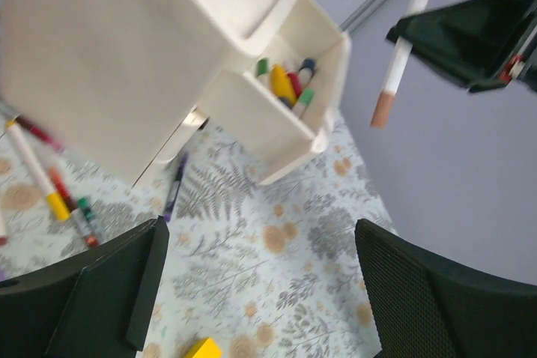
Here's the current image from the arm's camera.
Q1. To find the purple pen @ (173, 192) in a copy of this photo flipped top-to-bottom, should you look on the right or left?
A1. left

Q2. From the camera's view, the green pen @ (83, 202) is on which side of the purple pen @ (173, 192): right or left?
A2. left

